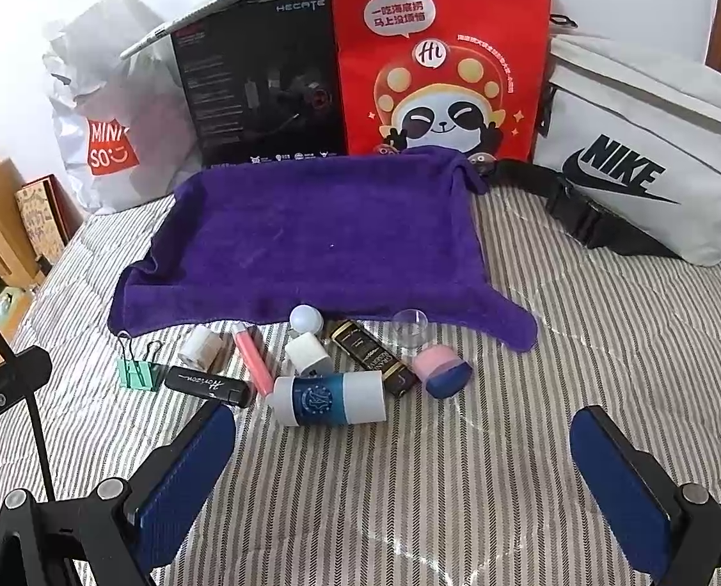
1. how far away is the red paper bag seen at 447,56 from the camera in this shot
It's about 35.9 centimetres away.
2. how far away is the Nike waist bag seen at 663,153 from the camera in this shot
It's about 28.8 centimetres away.
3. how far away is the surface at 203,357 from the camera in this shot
It's about 30.1 centimetres away.
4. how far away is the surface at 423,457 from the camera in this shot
It's about 24.8 centimetres away.
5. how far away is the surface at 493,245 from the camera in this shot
It's about 37.6 centimetres away.
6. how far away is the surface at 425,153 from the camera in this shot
It's about 42.9 centimetres away.
